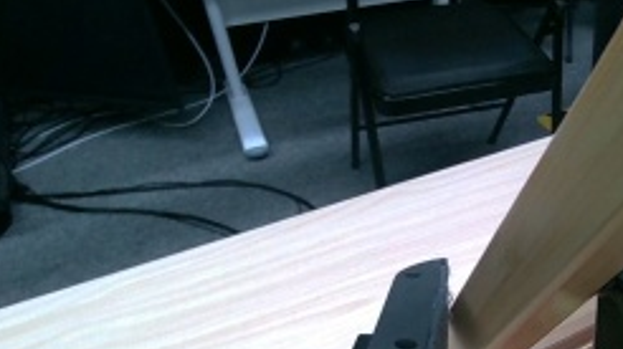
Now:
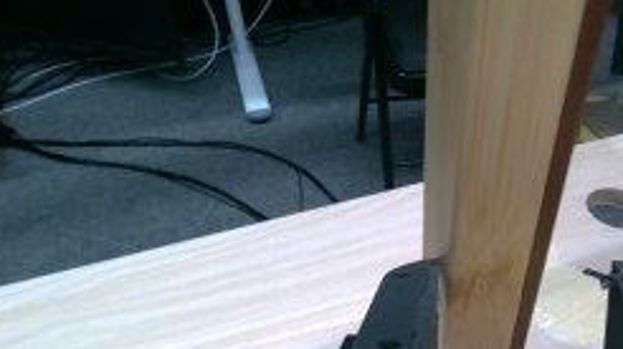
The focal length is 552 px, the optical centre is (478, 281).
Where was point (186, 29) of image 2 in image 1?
[183, 78]
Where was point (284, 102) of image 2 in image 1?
[280, 138]
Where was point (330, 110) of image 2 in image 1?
[324, 141]
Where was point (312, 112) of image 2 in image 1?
[308, 145]
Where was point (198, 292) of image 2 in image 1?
[198, 292]
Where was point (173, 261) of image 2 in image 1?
[174, 269]
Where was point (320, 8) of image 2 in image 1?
[309, 47]
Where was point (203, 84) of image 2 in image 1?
[203, 128]
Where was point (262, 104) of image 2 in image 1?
[259, 142]
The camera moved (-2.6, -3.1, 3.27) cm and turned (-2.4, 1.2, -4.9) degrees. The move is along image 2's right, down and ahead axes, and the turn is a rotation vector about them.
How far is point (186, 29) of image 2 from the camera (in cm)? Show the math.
In image 1: (183, 78)
Lens distortion: small
Without the rotation = (183, 78) rotated by (2.4, -1.2, 4.9) degrees = (183, 23)
Shift in y = 23 - 29 = -6 px, too small to triangulate
Depth ≈ 173.4 cm
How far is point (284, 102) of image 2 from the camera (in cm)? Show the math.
In image 1: (280, 138)
Lens distortion: small
Without the rotation = (280, 138) rotated by (2.4, -1.2, 4.9) degrees = (279, 95)
Shift in y = 95 - 102 = -7 px, too small to triangulate
Depth ≈ 164.3 cm
